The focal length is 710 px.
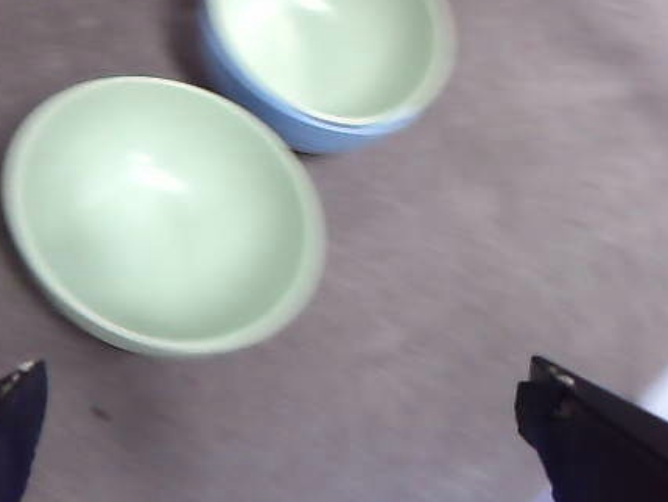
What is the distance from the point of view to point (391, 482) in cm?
35.2

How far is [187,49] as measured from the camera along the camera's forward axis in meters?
0.437

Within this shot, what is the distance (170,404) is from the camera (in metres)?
0.323

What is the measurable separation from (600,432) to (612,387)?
1.270ft

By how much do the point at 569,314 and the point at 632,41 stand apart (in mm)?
347

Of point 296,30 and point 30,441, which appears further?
point 296,30

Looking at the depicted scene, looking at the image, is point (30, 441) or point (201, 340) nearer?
point (30, 441)

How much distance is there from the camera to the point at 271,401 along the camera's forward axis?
346 millimetres

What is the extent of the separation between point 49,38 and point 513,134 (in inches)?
12.98

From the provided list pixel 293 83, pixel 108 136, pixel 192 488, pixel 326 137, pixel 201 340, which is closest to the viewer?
pixel 201 340

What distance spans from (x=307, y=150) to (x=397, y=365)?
132 millimetres

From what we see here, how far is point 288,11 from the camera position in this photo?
1.507ft

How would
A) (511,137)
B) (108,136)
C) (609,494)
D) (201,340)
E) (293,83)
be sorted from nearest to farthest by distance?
(609,494)
(201,340)
(108,136)
(293,83)
(511,137)

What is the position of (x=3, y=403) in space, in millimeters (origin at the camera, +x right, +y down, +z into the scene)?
(-43, 20, 90)

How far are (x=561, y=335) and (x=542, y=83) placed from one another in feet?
0.763

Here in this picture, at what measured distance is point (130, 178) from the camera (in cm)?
35.3

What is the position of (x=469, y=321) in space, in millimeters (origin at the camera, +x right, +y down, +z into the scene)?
(80, 42, 427)

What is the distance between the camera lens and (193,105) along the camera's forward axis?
0.348 meters

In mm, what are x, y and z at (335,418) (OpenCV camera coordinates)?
(1, 84, 356)

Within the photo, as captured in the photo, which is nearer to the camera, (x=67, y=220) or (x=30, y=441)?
(x=30, y=441)

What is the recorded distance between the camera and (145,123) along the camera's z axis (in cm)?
34.4

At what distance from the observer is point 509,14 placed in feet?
2.027

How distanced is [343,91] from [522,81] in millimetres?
190
